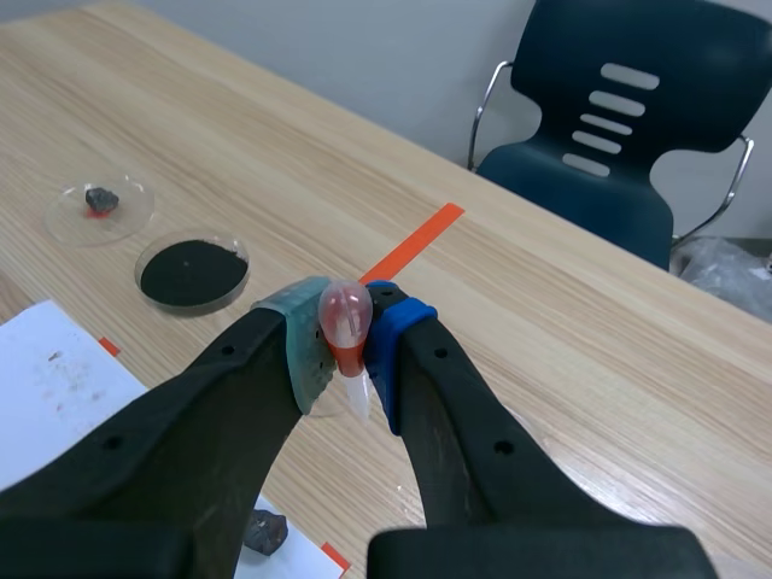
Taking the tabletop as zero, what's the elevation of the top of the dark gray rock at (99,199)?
0.9 inches
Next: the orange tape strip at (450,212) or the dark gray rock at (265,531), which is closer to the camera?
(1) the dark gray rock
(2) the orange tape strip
1
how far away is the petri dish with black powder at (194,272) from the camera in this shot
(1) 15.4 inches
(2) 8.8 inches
1
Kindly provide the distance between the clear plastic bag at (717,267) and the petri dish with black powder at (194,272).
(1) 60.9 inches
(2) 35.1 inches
1
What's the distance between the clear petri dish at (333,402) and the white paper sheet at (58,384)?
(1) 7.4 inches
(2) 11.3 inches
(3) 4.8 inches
1
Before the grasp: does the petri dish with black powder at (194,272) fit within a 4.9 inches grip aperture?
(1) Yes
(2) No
1
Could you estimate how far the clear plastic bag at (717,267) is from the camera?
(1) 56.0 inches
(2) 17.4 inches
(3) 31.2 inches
1
